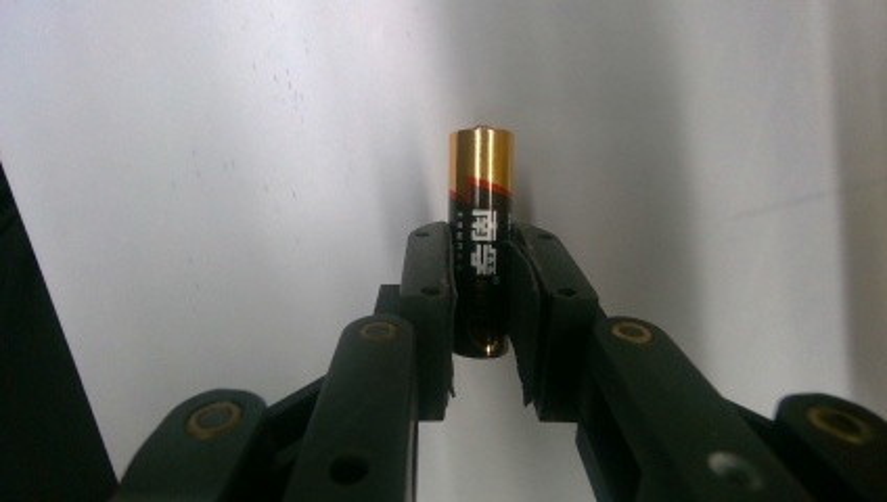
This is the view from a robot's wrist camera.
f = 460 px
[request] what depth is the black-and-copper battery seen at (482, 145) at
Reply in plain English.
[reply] The z-distance from the camera to the black-and-copper battery seen at (482, 145) is 3.2in.
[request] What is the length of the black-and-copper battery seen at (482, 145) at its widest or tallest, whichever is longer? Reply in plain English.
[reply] The overall length of the black-and-copper battery seen at (482, 145) works out to 1.7in.
